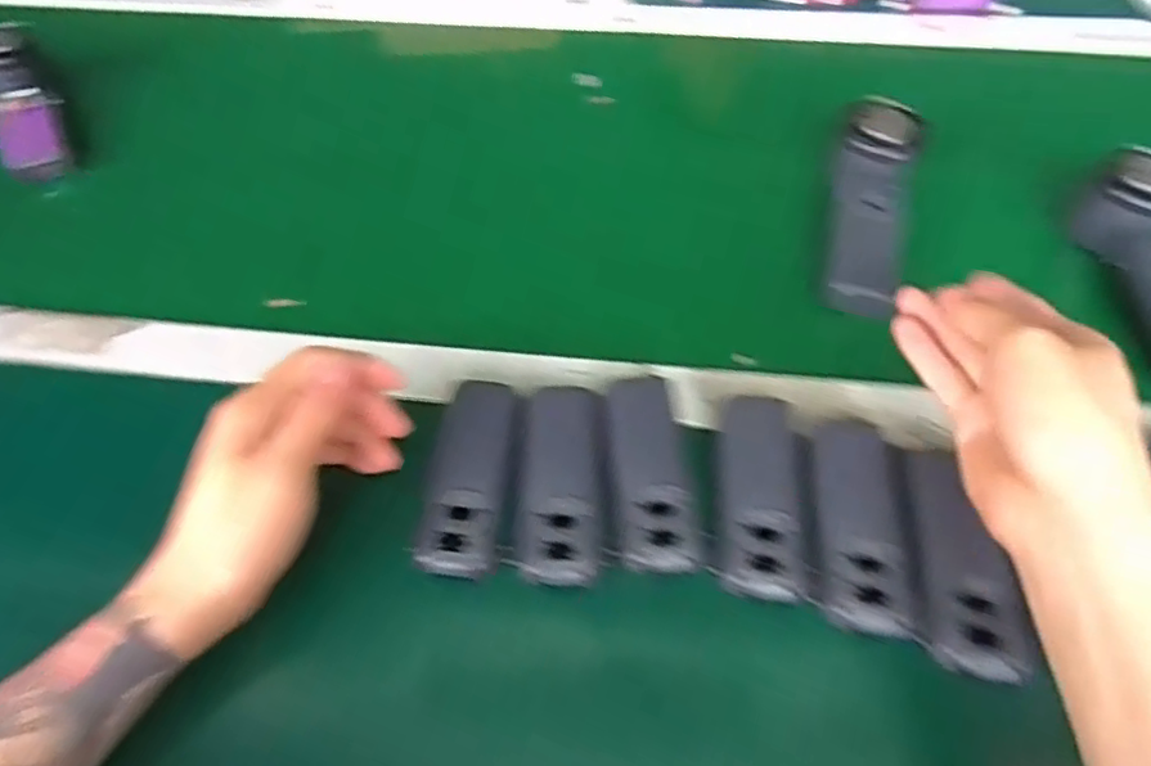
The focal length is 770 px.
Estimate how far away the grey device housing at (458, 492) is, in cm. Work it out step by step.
Edge pixels: (484, 382), (451, 577)
Real span ≈ 10.4 cm
Apparent span = √((484 - 451)² + (577 - 382)²) = 198 px
Depth = focal length × real span / apparent span = 770 × 10.4 / 198 = 40.4 cm
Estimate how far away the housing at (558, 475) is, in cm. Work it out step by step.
Edge pixels: (558, 387), (558, 587)
Real span ≈ 10.4 cm
Apparent span = 587 - 387 = 200 px
Depth = focal length × real span / apparent span = 770 × 10.4 / 200 = 40.0 cm
